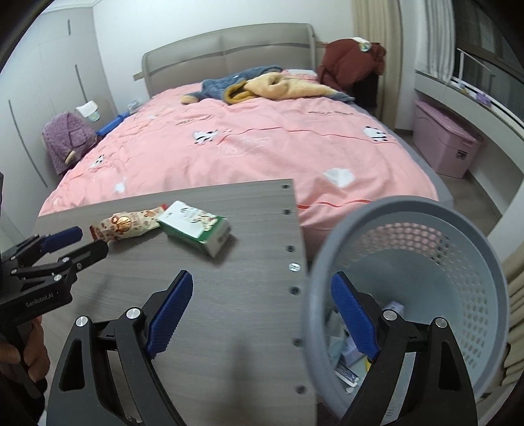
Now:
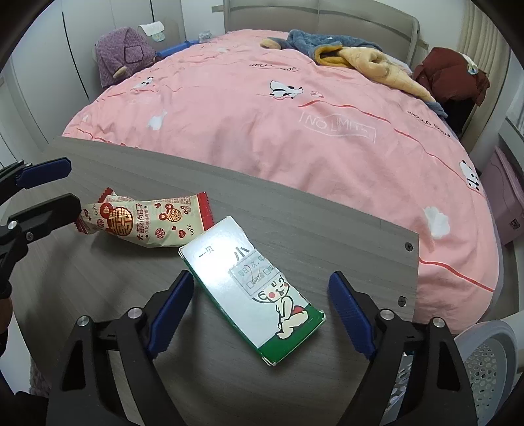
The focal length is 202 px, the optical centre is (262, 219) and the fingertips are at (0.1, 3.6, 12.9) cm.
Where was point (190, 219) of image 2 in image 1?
[160, 214]
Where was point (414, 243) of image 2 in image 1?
[289, 183]
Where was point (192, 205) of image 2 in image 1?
[160, 210]
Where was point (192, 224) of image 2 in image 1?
[161, 216]
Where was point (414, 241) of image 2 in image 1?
[288, 182]
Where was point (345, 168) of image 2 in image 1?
[254, 171]
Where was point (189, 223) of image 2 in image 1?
[160, 216]
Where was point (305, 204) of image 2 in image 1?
[221, 189]
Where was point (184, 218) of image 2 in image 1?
[157, 214]
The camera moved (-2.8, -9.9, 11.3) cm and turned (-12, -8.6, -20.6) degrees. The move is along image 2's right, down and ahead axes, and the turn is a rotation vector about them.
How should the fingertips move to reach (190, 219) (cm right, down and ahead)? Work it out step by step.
Match in image 1: (160, 214)
Lens distortion: too large to triangulate
Depth by eye ≈ 13.8 cm
Right of the camera ≈ -5.2 cm
Down from the camera ≈ -0.1 cm
Offset = (right, down, depth) - fingertips = (-5.2, -0.1, 13.8) - (0.1, 3.6, 12.9) = (-5.3, -3.7, 0.9) cm
Between the fingers? no
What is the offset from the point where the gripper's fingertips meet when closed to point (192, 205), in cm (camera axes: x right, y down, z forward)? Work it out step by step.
Match in image 1: (160, 210)
Lens distortion: too large to triangulate
Depth by eye ≈ 14.9 cm
Right of the camera ≈ -5.4 cm
Down from the camera ≈ -1.1 cm
Offset = (right, down, depth) - fingertips = (-5.4, -1.1, 14.9) - (0.1, 3.6, 12.9) = (-5.5, -4.7, 2.0) cm
Between the fingers? no
